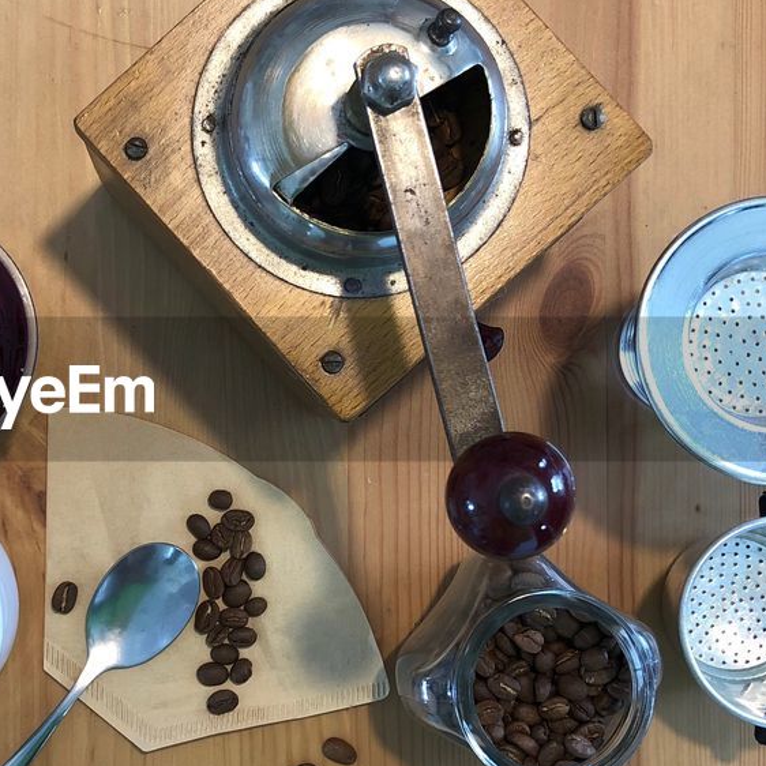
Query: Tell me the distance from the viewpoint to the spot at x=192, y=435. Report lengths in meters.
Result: Roughly 0.495 meters from the viewpoint.
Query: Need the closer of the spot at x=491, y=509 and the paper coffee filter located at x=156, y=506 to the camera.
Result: The spot at x=491, y=509, by the look of it.
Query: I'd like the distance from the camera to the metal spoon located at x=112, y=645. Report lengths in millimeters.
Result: Its depth is about 483 millimeters.
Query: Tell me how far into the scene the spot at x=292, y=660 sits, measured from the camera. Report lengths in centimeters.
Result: Around 49.1 centimeters.
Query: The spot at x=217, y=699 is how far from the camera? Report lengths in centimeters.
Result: The spot at x=217, y=699 sits about 48.8 centimeters away.
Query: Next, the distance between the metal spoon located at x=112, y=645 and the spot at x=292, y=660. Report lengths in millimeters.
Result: Best guess: 57 millimeters.
